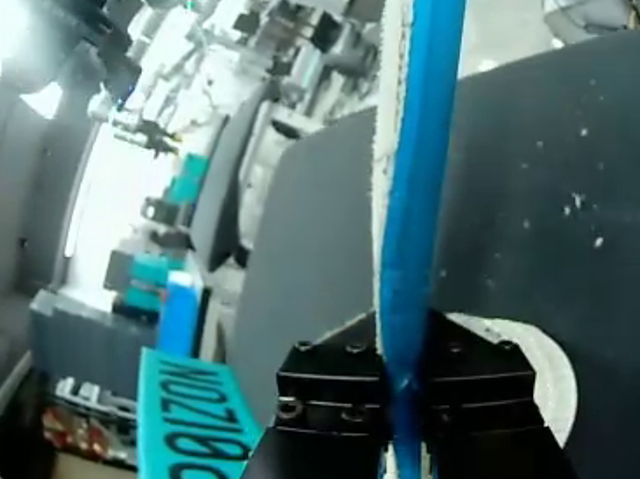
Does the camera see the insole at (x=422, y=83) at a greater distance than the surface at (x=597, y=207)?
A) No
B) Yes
A
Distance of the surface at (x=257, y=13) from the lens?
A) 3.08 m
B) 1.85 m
A
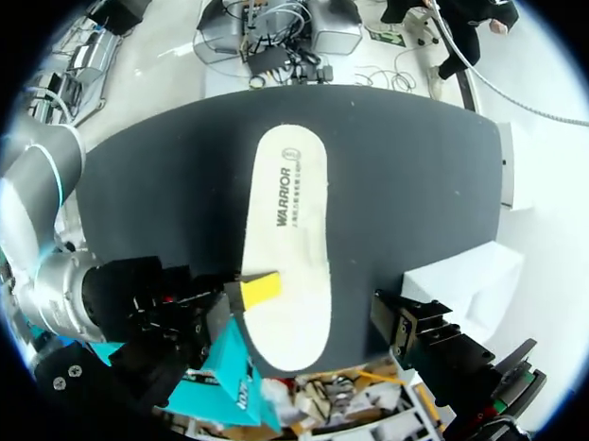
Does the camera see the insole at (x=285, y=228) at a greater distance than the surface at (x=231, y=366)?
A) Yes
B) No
B
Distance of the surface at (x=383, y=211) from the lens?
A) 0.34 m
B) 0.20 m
A
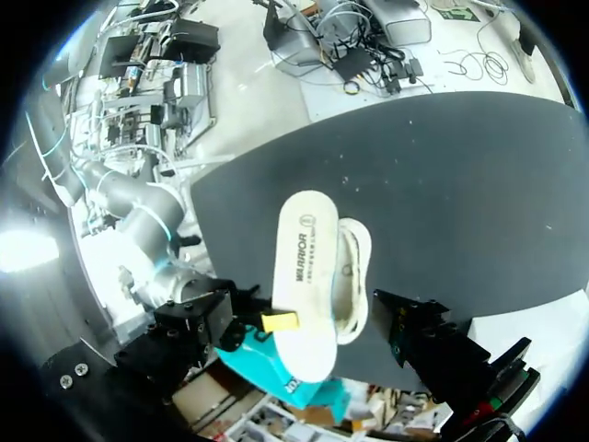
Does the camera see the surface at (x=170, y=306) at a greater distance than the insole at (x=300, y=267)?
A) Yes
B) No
B
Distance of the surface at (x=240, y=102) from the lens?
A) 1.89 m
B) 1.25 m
B
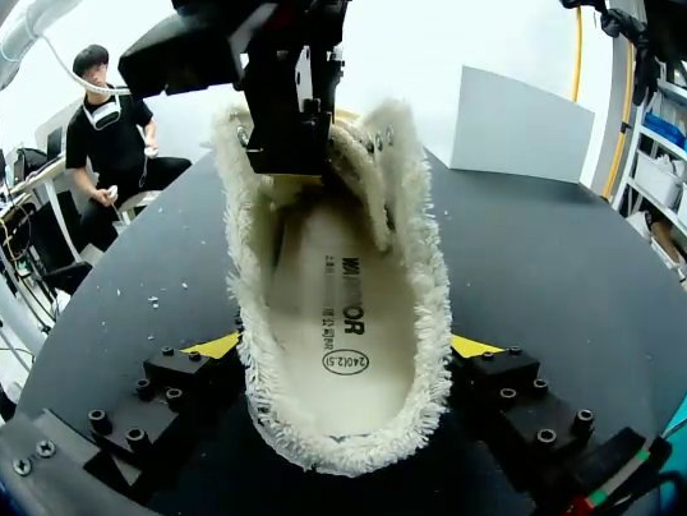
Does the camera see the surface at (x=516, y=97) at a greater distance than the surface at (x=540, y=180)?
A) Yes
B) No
B
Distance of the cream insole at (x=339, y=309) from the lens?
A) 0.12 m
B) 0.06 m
A
